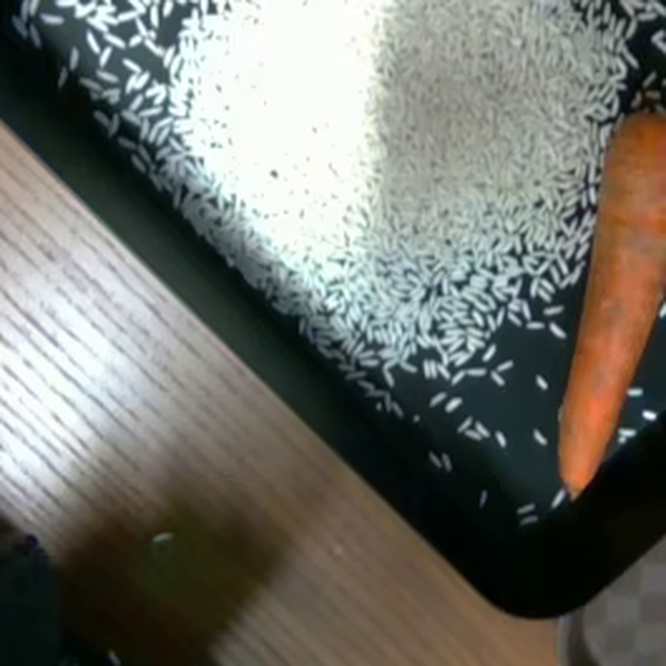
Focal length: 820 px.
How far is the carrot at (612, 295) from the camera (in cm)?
25.9
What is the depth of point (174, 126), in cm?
25.4
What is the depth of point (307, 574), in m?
0.29
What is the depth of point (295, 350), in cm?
27.2
